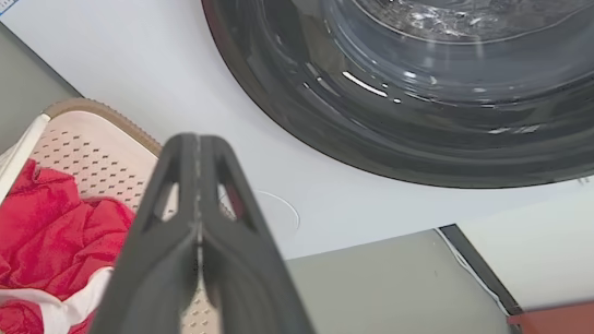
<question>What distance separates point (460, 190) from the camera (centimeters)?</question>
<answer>About 64.1 cm</answer>
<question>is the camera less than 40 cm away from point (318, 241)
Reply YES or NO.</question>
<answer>NO</answer>
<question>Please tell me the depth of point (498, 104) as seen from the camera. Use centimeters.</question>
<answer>About 55.3 cm</answer>
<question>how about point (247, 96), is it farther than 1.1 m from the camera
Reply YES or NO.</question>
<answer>NO</answer>
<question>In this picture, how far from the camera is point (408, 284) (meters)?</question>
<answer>About 1.249 m</answer>
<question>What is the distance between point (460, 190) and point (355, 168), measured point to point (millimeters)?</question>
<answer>About 115 mm</answer>
